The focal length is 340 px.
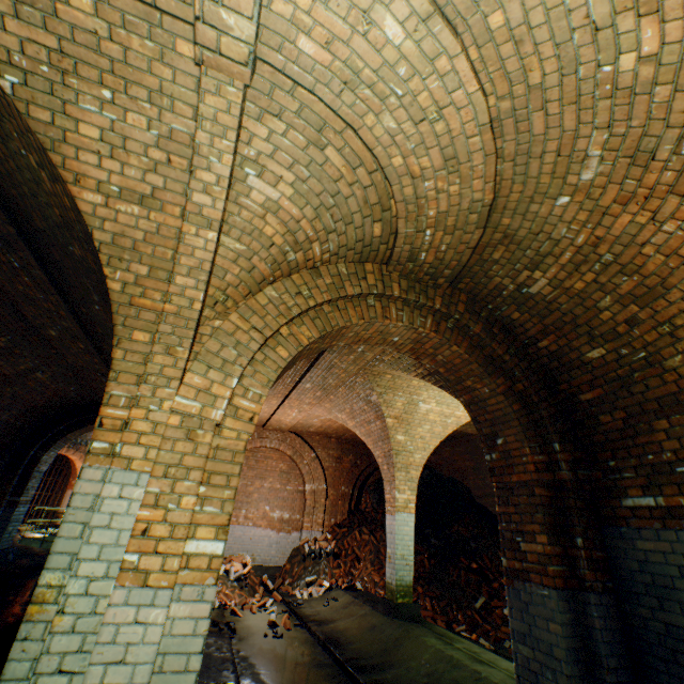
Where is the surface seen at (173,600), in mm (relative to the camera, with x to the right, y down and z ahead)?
(-1157, 1775, 2352)

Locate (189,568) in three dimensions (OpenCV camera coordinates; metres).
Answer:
(-1.09, 1.62, 2.45)

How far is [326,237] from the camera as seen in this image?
11.4ft

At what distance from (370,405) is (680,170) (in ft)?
21.0

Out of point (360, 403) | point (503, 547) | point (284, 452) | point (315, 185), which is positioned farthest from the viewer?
point (284, 452)

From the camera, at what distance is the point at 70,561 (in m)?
2.32

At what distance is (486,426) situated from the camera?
4.48m

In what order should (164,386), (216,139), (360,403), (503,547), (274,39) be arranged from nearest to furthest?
1. (274,39)
2. (216,139)
3. (164,386)
4. (503,547)
5. (360,403)

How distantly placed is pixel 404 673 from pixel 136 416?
5.46 metres

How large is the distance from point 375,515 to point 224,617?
255 inches

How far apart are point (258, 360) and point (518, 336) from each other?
10.7ft

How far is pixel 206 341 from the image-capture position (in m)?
2.96

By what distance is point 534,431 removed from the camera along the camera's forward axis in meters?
4.07

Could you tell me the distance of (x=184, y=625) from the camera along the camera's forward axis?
7.61ft

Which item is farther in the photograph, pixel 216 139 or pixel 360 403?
pixel 360 403

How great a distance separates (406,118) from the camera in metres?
2.51

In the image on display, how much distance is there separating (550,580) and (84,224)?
5.55 m

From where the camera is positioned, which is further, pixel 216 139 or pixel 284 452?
pixel 284 452

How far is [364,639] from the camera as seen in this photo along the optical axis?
20.4 feet

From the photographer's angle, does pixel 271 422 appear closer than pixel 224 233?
No

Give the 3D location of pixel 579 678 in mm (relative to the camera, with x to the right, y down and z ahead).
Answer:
(2162, 3056, 3109)

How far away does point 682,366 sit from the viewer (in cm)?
299

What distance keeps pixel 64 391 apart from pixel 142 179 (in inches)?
376
